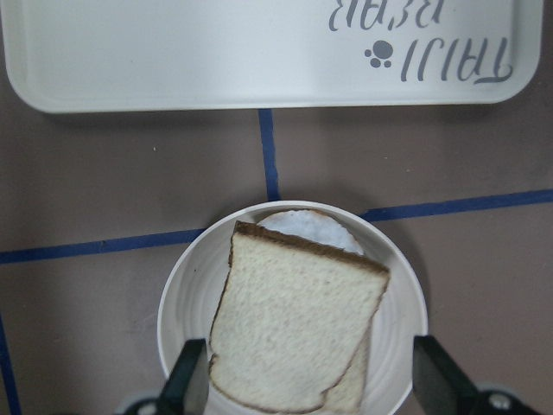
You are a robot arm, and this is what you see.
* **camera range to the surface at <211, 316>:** 13 inches
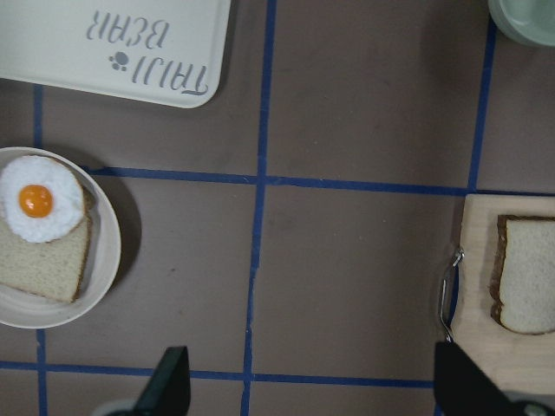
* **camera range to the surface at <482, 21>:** 17 inches
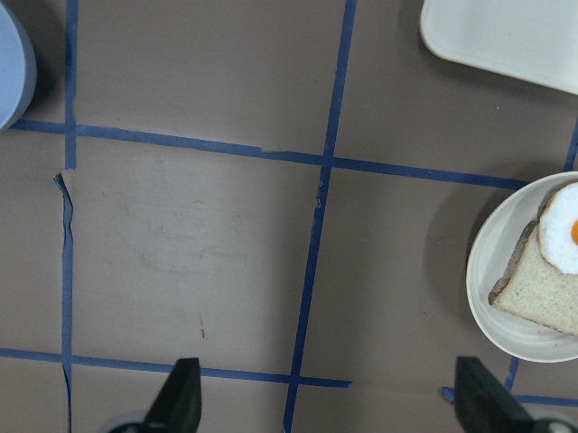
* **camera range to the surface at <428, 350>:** 18 inches
